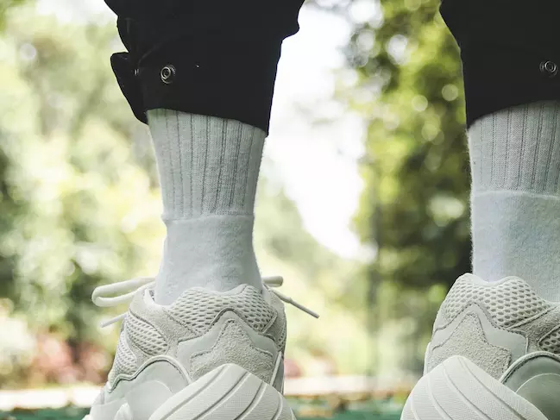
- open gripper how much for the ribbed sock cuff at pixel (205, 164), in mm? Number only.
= 76
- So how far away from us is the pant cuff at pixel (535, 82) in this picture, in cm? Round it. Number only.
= 73
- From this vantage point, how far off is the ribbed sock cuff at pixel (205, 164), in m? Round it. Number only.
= 0.74
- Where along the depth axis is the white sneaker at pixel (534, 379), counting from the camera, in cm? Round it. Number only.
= 71
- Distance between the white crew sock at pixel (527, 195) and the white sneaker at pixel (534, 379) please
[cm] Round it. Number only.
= 12
